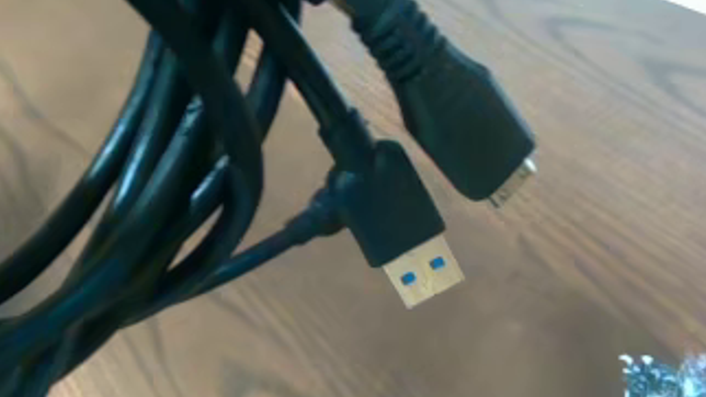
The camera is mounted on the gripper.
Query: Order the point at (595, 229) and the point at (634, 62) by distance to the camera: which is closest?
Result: The closer one is the point at (595, 229).
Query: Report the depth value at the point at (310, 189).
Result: The point at (310, 189) sits about 60.7 cm away.
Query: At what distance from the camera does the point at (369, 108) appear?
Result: Maybe 67.0 cm.
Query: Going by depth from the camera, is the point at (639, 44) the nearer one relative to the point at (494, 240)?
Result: No.
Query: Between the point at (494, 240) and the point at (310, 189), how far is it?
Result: Looks like 15.8 cm.
